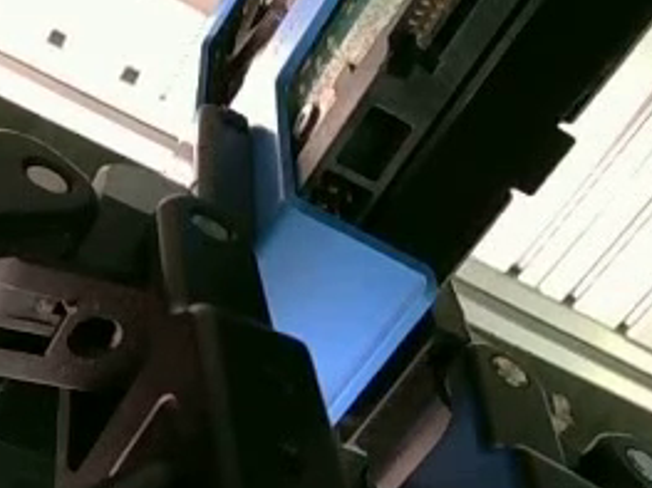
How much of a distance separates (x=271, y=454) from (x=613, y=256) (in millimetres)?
505

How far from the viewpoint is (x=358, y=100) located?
134 mm

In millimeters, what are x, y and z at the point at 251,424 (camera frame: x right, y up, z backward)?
(-7, -16, -86)

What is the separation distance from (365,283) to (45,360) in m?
0.047

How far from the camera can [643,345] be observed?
595mm

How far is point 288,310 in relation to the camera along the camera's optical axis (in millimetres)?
139

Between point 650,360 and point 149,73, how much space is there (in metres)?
0.339

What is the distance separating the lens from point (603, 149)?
52.7 centimetres

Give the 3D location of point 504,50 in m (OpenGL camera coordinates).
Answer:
(0.022, 0.024, -0.127)

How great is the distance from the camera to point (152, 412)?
3.82 inches

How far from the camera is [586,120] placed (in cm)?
51.9

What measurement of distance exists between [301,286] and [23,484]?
118.0 cm

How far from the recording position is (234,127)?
6.35 inches

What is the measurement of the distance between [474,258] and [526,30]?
0.433 m

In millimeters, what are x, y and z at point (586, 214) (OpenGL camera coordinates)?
(139, 16, -546)

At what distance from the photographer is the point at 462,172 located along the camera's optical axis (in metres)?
0.134

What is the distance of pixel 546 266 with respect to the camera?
0.561 m
